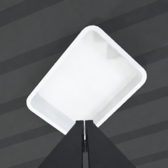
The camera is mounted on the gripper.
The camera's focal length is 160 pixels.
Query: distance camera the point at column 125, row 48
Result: approximately 22.4 centimetres
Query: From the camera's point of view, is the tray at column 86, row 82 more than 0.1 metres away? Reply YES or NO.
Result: YES
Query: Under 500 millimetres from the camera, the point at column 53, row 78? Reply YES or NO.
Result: YES
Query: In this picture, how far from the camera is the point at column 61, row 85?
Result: approximately 23.7 centimetres
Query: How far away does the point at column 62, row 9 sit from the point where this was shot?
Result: approximately 20.7 centimetres
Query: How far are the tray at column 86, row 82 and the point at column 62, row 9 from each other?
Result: approximately 10.3 centimetres
